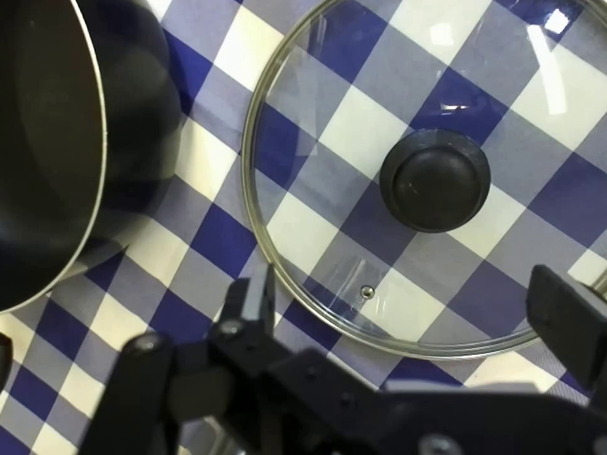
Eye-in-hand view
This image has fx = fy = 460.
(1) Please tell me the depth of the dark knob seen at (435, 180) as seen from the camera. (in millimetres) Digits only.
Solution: 242
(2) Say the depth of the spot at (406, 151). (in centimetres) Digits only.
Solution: 25.2
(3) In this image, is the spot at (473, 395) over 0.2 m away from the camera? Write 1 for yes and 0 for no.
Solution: 0
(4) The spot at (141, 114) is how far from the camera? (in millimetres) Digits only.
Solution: 253
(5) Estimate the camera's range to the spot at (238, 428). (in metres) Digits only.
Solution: 0.114
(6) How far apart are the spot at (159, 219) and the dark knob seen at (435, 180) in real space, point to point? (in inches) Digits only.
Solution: 8.3
